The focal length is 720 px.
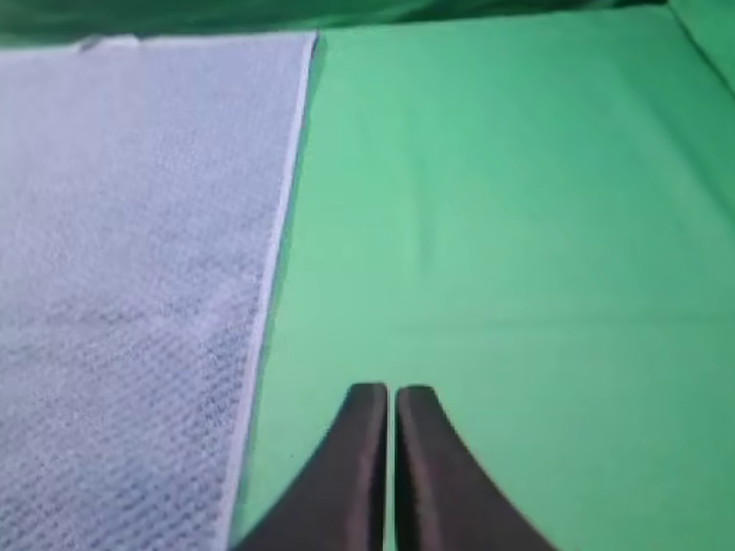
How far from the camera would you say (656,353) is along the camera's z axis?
396mm

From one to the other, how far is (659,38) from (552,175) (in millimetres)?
197

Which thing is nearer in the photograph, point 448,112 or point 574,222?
point 574,222

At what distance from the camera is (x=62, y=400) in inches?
16.65

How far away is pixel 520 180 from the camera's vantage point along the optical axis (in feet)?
1.64

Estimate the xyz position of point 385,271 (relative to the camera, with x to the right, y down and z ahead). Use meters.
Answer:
(0.011, -0.002, 0.459)

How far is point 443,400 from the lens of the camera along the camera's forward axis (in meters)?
0.39

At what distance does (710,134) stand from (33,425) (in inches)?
18.71

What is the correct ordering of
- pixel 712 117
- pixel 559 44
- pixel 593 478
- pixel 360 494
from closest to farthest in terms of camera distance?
pixel 360 494
pixel 593 478
pixel 712 117
pixel 559 44

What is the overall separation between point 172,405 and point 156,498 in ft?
0.18

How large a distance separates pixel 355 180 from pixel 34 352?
0.770 ft

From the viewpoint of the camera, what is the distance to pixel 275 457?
0.39 metres

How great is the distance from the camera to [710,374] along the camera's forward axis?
38.4cm

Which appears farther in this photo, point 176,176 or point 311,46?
point 311,46

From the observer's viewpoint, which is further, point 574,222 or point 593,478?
point 574,222

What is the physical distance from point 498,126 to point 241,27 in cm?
31.6

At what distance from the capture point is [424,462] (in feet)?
0.30

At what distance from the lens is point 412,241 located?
1.553 ft

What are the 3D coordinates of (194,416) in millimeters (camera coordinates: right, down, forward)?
(-94, 77, 404)

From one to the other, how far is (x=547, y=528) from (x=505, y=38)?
1.406 feet

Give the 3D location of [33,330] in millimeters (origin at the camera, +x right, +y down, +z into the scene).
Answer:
(-207, 34, 462)

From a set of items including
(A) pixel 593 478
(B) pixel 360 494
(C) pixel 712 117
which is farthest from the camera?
(C) pixel 712 117

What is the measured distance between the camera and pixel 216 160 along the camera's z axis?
1.824ft
